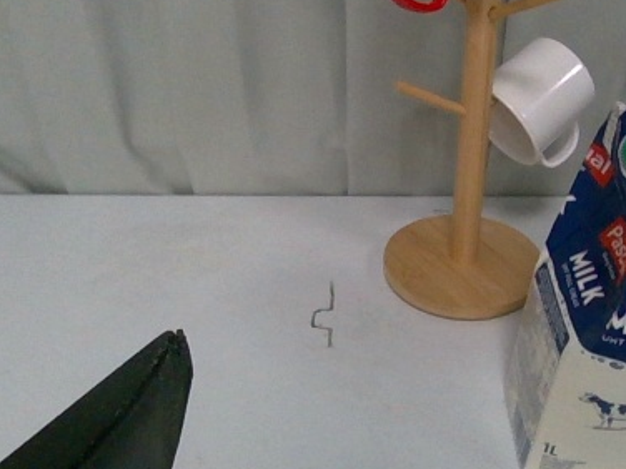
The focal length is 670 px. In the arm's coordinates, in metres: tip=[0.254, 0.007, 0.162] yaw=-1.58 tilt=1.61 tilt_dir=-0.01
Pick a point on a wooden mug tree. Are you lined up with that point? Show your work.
Wooden mug tree: at (462, 263)
Where the gripper would land if it went straight down: below the picture
Error right in the picture ≈ 0.053 m
Error up in the picture ≈ 0.348 m
Picture right, in the arm's axes = (cos(yaw), sin(yaw)) = (cos(-1.58), sin(-1.58)) = (-0.009, -1.000)
Picture up, in the arm's axes = (-sin(yaw), cos(yaw)) = (1.000, -0.009)
Move = error right · picture right + error up · picture up = 0.053 · (-0.009, -1.000) + 0.348 · (1.000, -0.009) = (0.348, -0.056) m
New position = tip + move = (0.254, 0.007) + (0.348, -0.056) = (0.602, -0.049) m
Distance to move = √(0.348² + (-0.056)²) = 0.352 m
Lined up (within 0.02 m)? 0.352 ≥ 0.02, so no
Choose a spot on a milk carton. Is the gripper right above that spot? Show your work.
Milk carton: at (586, 375)
Where the gripper would land if it went straight down: below the picture
Error right in the picture ≈ 0.086 m
Error up in the picture ≈ 0.150 m
Picture right, in the arm's axes = (cos(yaw), sin(yaw)) = (cos(-1.58), sin(-1.58)) = (-0.009, -1.000)
Picture up, in the arm's axes = (-sin(yaw), cos(yaw)) = (1.000, -0.009)
Move = error right · picture right + error up · picture up = 0.086 · (-0.009, -1.000) + 0.150 · (1.000, -0.009) = (0.149, -0.087) m
New position = tip + move = (0.254, 0.007) + (0.149, -0.087) = (0.403, -0.080) m
Distance to move = √(0.149² + (-0.087)²) = 0.173 m
Lined up (within 0.02 m)? 0.173 ≥ 0.02, so no
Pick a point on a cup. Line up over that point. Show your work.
Cup: at (543, 87)
Where the gripper would land if it went straight down: below the picture
Error right in the picture ≈ 0.097 m
Error up in the picture ≈ 0.350 m
Picture right, in the arm's axes = (cos(yaw), sin(yaw)) = (cos(-1.58), sin(-1.58)) = (-0.009, -1.000)
Picture up, in the arm's axes = (-sin(yaw), cos(yaw)) = (1.000, -0.009)
Move = error right · picture right + error up · picture up = 0.097 · (-0.009, -1.000) + 0.350 · (1.000, -0.009) = (0.349, -0.100) m
New position = tip + move = (0.254, 0.007) + (0.349, -0.100) = (0.603, -0.093) m
Distance to move = √(0.349² + (-0.100)²) = 0.363 m
Already lined up (within 0.02 m)? 0.363 ≥ 0.02, so no
